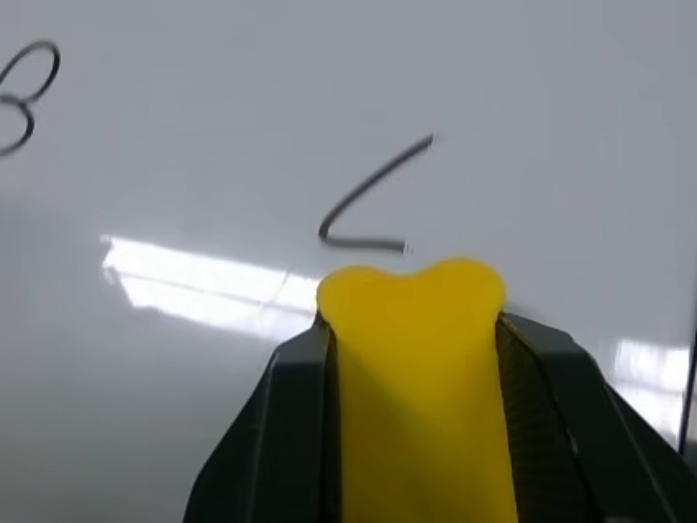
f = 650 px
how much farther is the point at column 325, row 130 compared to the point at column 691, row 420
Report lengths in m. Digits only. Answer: 0.032
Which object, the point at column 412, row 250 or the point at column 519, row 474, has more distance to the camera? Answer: point at column 412, row 250
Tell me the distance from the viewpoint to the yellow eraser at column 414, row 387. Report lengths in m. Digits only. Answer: 0.094
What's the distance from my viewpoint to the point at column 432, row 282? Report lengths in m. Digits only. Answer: 0.103
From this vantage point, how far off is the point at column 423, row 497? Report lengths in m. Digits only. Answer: 0.090
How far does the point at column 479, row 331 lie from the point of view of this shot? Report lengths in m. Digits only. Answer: 0.098
